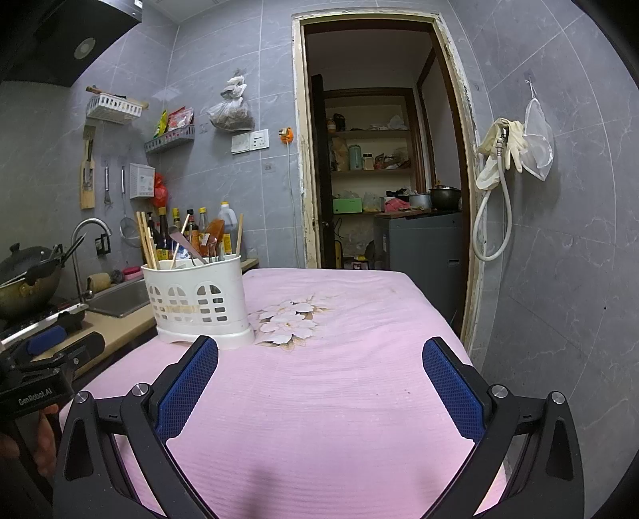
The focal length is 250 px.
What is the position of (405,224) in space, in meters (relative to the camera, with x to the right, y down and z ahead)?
(0.478, -0.229, 1.247)

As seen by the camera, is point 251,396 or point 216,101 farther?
point 216,101

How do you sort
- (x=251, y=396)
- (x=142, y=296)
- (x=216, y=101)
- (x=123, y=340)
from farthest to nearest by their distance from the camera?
(x=216, y=101) > (x=142, y=296) > (x=123, y=340) > (x=251, y=396)

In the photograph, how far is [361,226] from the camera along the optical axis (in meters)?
2.139

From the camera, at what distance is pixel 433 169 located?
5.750 ft

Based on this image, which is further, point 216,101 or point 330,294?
point 216,101

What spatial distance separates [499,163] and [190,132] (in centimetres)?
129.8

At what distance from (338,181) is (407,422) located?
2229 millimetres

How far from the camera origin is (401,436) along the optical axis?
6.36 inches

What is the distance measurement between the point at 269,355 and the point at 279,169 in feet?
2.689

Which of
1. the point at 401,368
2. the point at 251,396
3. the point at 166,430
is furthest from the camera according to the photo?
the point at 401,368

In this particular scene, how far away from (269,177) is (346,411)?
0.927m

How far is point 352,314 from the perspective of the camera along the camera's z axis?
426mm

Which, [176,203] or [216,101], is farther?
[176,203]

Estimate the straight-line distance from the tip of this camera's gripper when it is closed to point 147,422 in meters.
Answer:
0.096

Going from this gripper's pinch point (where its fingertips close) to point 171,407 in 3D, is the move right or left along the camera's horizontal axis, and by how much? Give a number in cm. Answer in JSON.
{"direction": "left", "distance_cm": 5.1}

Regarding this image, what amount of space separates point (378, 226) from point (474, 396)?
1565mm

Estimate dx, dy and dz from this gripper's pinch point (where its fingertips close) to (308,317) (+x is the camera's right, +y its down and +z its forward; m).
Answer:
(-0.016, 0.053, 0.297)

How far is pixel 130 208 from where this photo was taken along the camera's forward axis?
85.5cm

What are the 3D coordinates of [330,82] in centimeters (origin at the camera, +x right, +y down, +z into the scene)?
(12.9, -173.8, 183.4)

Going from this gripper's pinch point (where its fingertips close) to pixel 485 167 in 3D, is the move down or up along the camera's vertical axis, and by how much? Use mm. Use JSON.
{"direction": "up", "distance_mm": 413}

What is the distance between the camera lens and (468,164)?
32.98 inches

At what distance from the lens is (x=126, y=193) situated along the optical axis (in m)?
0.814

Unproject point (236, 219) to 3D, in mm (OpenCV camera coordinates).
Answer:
(-324, -191, 943)

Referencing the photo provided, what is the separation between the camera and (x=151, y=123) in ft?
2.903

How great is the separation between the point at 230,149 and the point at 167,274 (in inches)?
33.09

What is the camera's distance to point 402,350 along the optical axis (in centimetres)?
29.5
